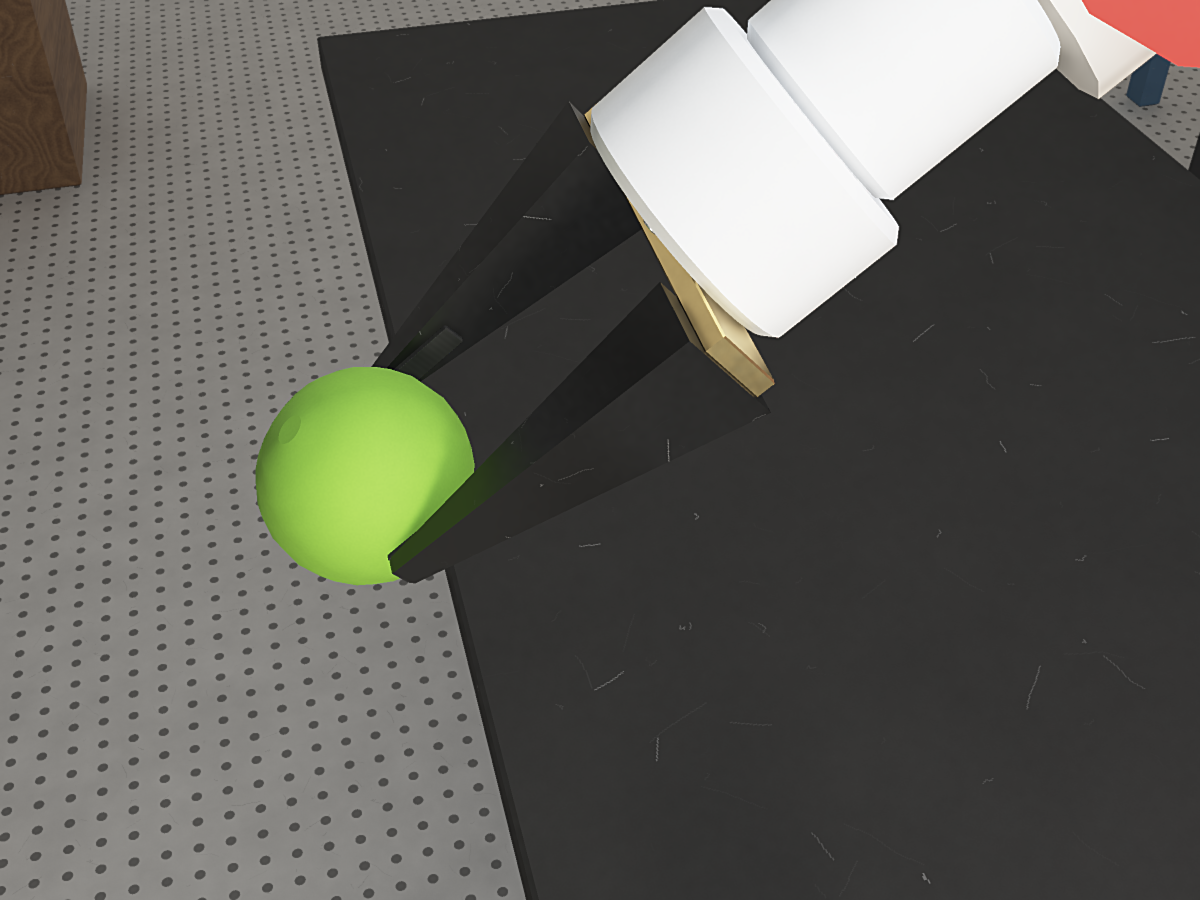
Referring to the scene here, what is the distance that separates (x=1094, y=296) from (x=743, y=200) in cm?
54.3

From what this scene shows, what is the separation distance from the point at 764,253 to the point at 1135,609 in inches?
14.40

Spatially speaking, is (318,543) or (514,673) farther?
(514,673)

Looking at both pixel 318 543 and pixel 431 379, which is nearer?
pixel 318 543

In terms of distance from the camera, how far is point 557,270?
1.279 ft

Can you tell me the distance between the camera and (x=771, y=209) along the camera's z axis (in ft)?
1.019

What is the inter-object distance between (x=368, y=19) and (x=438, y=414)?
2.392 meters

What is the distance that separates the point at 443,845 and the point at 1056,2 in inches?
41.14

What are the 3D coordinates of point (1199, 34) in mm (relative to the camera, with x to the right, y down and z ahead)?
(127, -88, 290)

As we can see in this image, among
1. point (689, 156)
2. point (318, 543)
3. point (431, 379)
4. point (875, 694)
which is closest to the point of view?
point (689, 156)

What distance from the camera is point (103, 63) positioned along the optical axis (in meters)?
2.442

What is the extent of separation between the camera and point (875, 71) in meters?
0.307

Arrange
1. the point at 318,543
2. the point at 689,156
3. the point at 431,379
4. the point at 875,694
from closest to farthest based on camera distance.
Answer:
the point at 689,156, the point at 318,543, the point at 875,694, the point at 431,379

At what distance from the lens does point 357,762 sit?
4.184 ft

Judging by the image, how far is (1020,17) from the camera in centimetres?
30.2

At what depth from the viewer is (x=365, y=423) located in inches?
13.92

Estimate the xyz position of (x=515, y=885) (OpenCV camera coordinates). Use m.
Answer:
(-0.072, 0.374, 1.176)

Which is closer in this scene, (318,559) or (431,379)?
(318,559)

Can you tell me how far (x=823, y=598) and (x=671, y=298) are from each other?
31.8cm

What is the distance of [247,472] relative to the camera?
159.1 cm

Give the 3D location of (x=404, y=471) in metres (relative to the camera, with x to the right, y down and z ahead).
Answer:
(-0.050, 0.006, 0.353)

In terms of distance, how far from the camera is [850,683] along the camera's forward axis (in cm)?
57.0

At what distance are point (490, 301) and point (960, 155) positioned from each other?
0.614 metres
